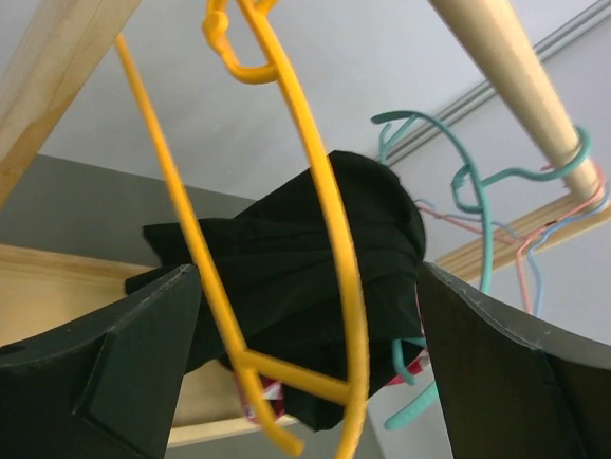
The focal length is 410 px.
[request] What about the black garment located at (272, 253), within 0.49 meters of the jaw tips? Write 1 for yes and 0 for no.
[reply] 1
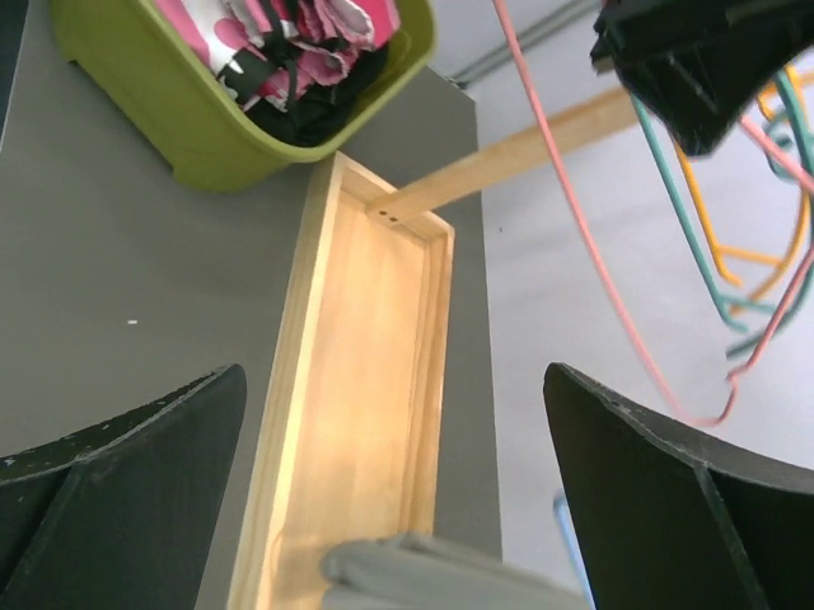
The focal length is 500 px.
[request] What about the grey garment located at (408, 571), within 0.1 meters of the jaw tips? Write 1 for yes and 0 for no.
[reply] 0
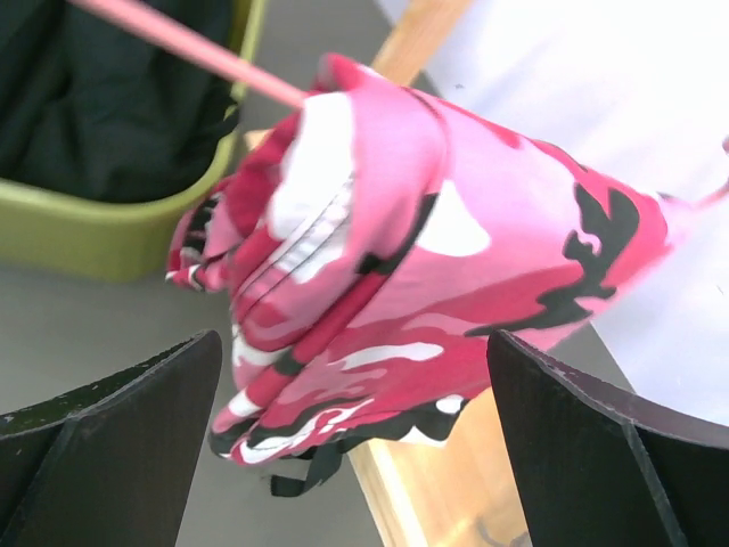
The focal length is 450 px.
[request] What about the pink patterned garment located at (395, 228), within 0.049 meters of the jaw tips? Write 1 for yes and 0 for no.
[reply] 1
